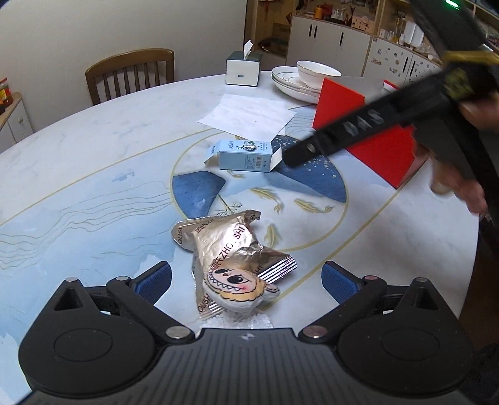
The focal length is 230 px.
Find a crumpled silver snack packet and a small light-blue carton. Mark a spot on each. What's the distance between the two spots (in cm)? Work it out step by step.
Crumpled silver snack packet: at (231, 259), depth ≈ 19.5 cm
Small light-blue carton: at (245, 155), depth ≈ 30.4 cm
Difference across the image ≈ 11.3 cm
Depth difference = 30.4 - 19.5 = 10.9 cm
Straight-line distance = √(difference across the image² + depth difference²) = √(11.3² + 10.9²) = 15.7 cm
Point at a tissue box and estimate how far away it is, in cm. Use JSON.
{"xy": [243, 69], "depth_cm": 53.0}
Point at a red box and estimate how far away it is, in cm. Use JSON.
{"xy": [387, 154], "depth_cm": 32.3}
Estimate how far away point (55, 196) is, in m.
0.266
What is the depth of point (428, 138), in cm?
12.4
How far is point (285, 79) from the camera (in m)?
0.528
